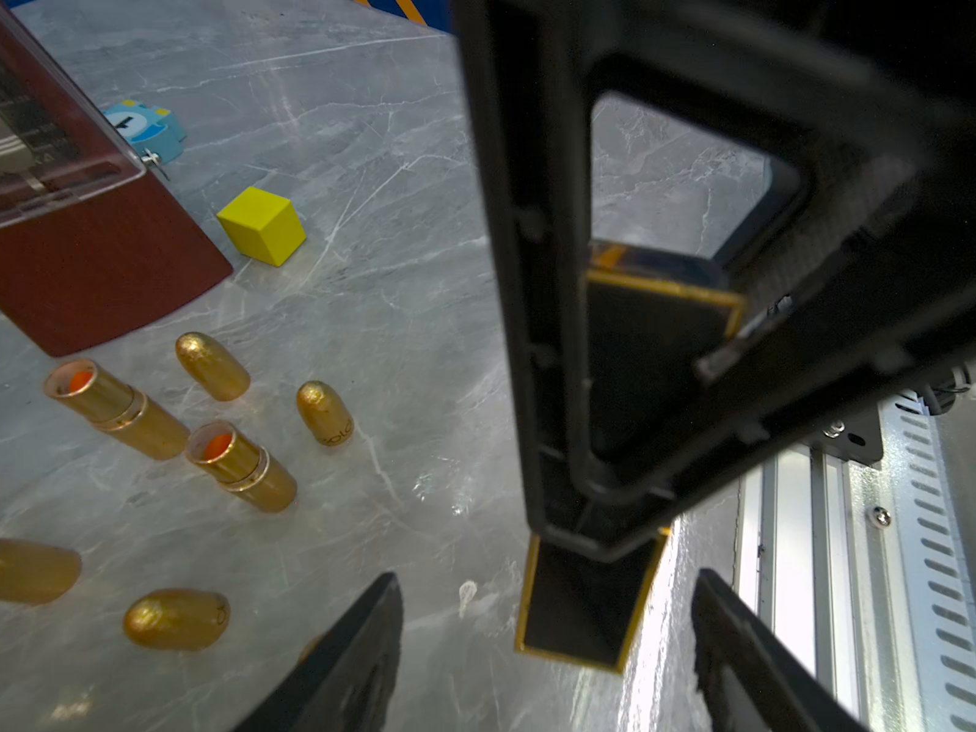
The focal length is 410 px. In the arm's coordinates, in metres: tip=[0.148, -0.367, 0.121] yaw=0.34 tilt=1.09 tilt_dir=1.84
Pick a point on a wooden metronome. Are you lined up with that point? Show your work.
Wooden metronome: at (96, 255)
Going straight down, the gripper lands at: (550, 591)
Offset right in the picture ≈ -0.217 m
Offset up in the picture ≈ 0.142 m
Picture right, in the arm's axes = (cos(yaw), sin(yaw)) = (cos(0.34), sin(0.34)) = (0.943, 0.333)
Picture up, in the arm's axes = (-sin(yaw), cos(yaw)) = (-0.333, 0.943)
Move = offset right × picture right + offset up × picture up = -0.217 × (0.943, 0.333) + 0.142 × (-0.333, 0.943) = (-0.252, 0.062) m
Target = tip + move = (0.148, -0.367) + (-0.252, 0.062) = (-0.104, -0.305) m
Distance to move = √((-0.252)² + 0.062²) = 0.260 m
Lined up (within 0.02 m)? 0.260 ≥ 0.02, so no
